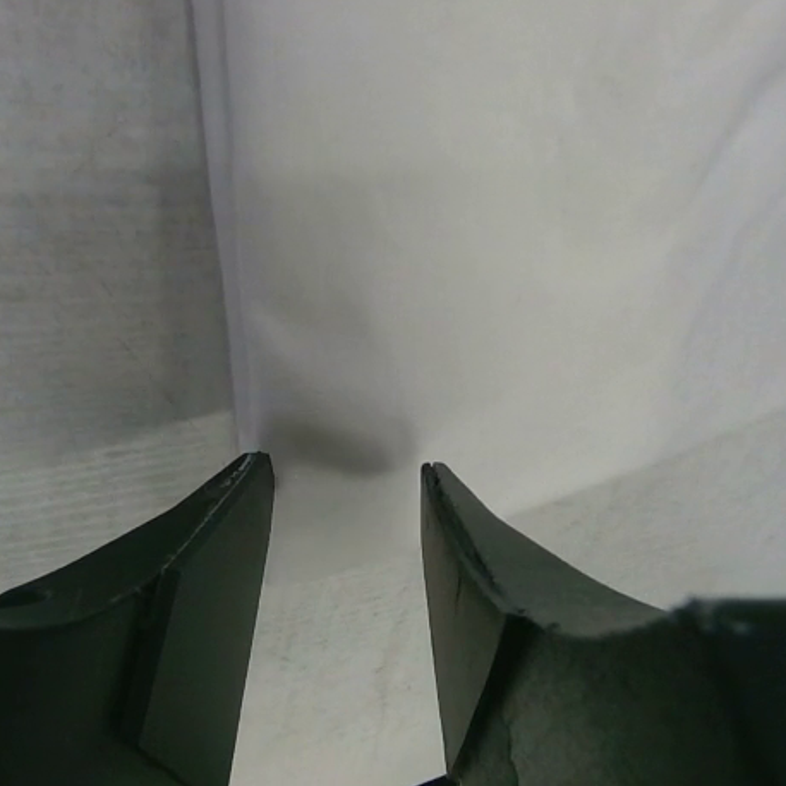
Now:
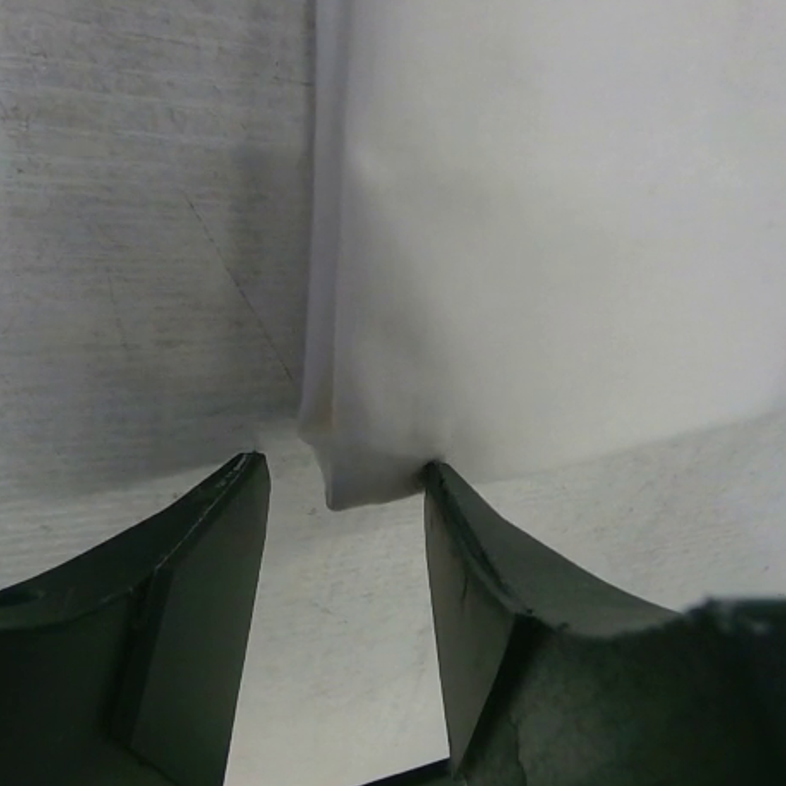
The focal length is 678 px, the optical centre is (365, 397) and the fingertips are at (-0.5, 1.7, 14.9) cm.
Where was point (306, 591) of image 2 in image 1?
[264, 643]
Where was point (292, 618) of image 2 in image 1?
[255, 668]
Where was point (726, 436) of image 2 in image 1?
[639, 475]
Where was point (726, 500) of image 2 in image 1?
[655, 529]
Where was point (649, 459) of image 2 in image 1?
[570, 500]
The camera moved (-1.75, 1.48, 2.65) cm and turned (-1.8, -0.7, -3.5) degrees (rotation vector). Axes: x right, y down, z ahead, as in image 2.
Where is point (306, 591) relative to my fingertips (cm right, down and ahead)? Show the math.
Match in image 1: (264, 643)
Lens distortion: small
Without the rotation = (264, 643) rotated by (1.8, 0.7, 3.5) degrees = (259, 612)
Shift in x = 259 - 306 = -47 px
Pixels from centre = 259 - 365 = -106 px
Depth = (focal length × move right - pixels from centre × move ahead) / shift = (678 × (-1.75) - (-106) × 2.65) / (-47) = (-1186.5 - (-280.9)) / (-47) = -905.6 / (-47) = 19.3 cm
Right of the camera = (x - centre x) × depth / focal length = (306 - 365) × 19.3 / 678 = -1.7 cm
Down from the camera = (y - centre y) × depth / focal length = (591 - 397) × 19.3 / 678 = 5.5 cm
From the fingertips = (right, down, depth) - fingertips = (-1.7, 5.5, 19.3) - (-0.5, 1.7, 14.9) = (-1.2, 3.8, 4.4) cm
Between the fingers? no
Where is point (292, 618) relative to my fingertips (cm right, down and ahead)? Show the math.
Match in image 1: (255, 668)
Lens distortion: small
Without the rotation = (255, 668) rotated by (1.8, 0.7, 3.5) degrees = (249, 636)
Shift in x = 249 - 292 = -43 px
Pixels from centre = 249 - 365 = -116 px
Depth = (focal length × move right - pixels from centre × move ahead) / shift = (678 × (-1.75) - (-116) × 2.65) / (-43) = (-1186.5 - (-307.4)) / (-43) = -879.1 / (-43) = 20.4 cm
Right of the camera = (x - centre x) × depth / focal length = (292 - 365) × 20.4 / 678 = -2.2 cm
Down from the camera = (y - centre y) × depth / focal length = (618 - 397) × 20.4 / 678 = 6.6 cm
From the fingertips = (right, down, depth) - fingertips = (-2.2, 6.6, 20.4) - (-0.5, 1.7, 14.9) = (-1.7, 4.9, 5.5) cm
Between the fingers? no
